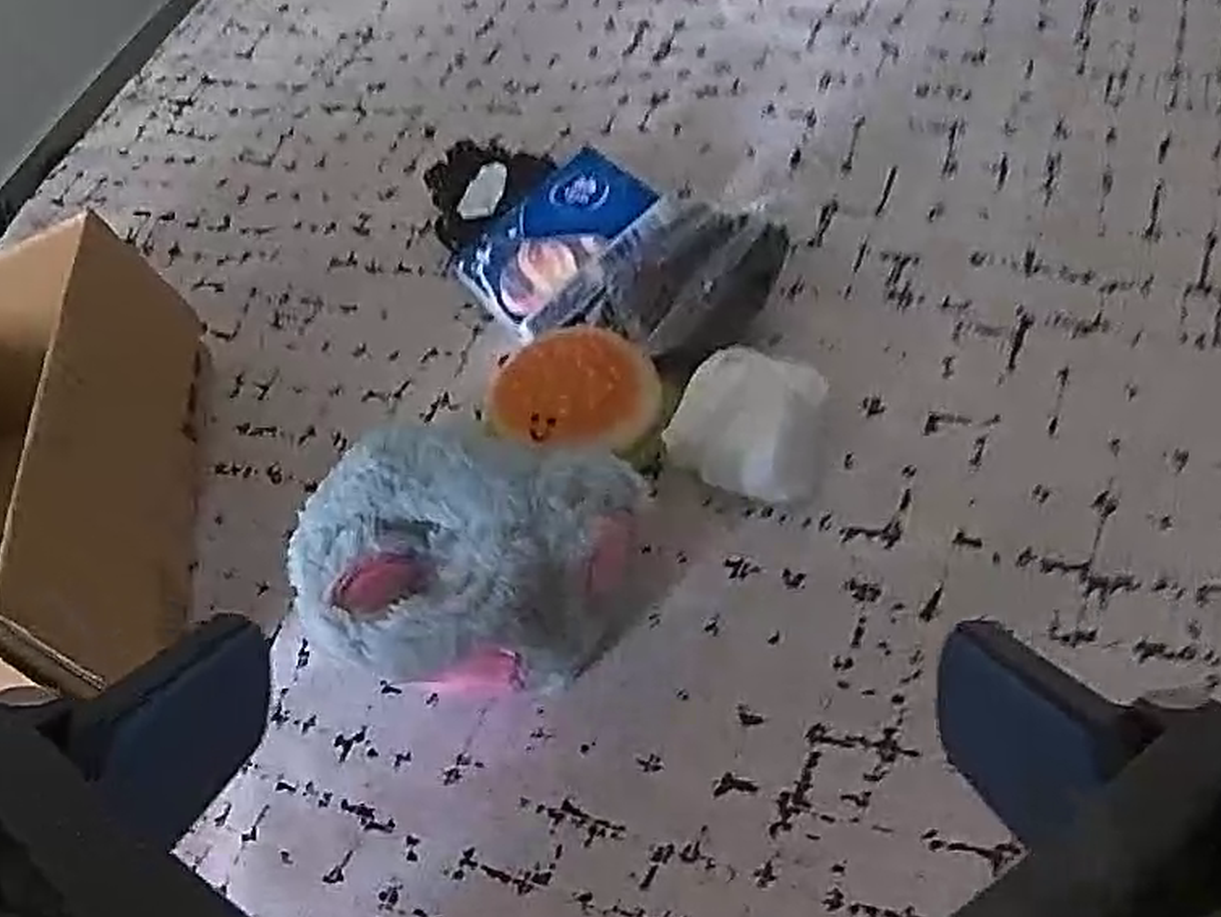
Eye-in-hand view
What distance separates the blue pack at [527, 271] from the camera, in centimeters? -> I'd estimate 43.7 cm.
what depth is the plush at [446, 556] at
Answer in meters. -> Looks like 0.317 m.
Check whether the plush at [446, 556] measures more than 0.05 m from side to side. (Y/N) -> Y.
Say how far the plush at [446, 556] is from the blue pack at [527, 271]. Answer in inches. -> Just about 5.8 in.
